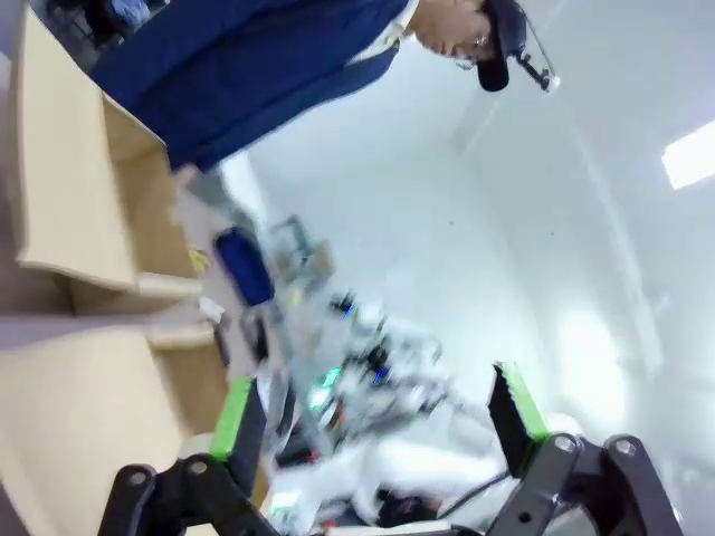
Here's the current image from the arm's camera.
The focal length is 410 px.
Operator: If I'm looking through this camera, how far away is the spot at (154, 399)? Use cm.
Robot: 30.6 centimeters
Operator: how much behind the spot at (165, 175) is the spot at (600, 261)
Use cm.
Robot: 182.0 centimeters
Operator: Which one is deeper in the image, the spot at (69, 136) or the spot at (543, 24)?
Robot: The spot at (543, 24)
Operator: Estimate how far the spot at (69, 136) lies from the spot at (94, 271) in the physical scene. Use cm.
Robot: 12.0 centimeters
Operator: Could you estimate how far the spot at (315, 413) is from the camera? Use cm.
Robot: 202.4 centimeters
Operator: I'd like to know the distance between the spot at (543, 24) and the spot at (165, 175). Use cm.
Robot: 252.5 centimeters
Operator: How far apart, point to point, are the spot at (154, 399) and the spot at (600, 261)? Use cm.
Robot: 271.6 centimeters
